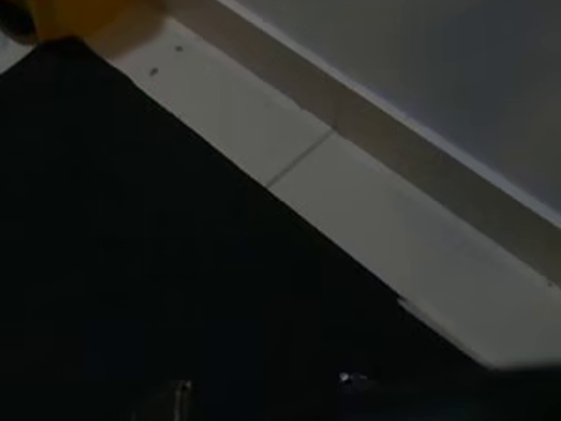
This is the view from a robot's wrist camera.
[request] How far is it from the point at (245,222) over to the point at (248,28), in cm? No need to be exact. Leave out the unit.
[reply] 29
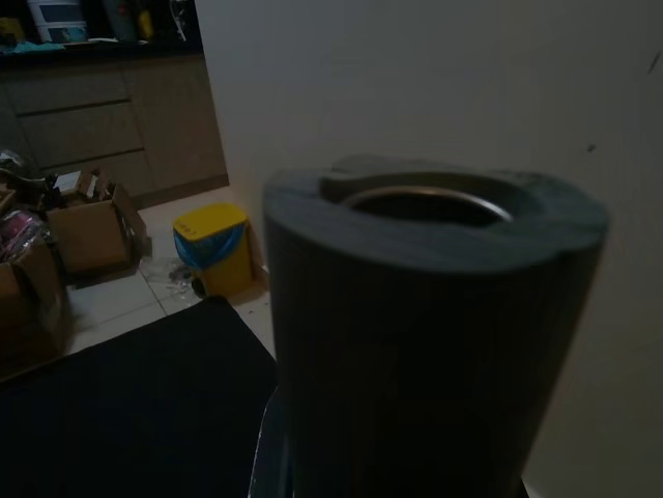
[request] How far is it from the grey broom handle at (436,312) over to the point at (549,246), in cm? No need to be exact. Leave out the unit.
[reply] 5
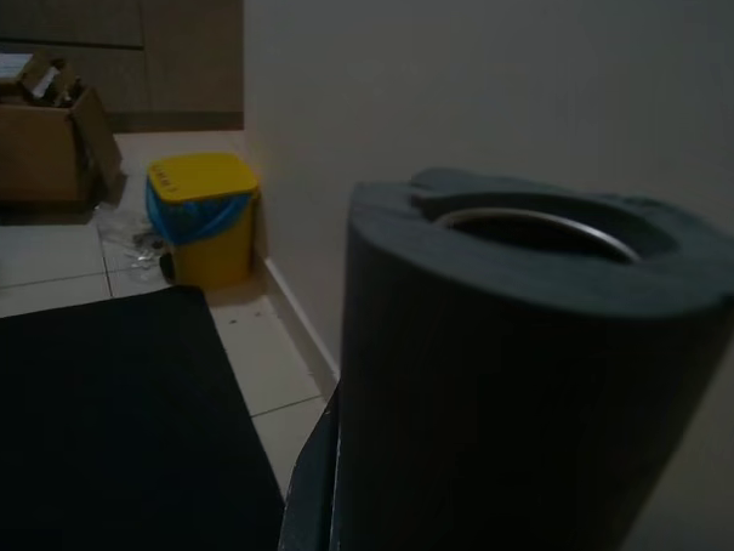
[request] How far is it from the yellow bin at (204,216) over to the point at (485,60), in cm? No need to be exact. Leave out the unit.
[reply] 74
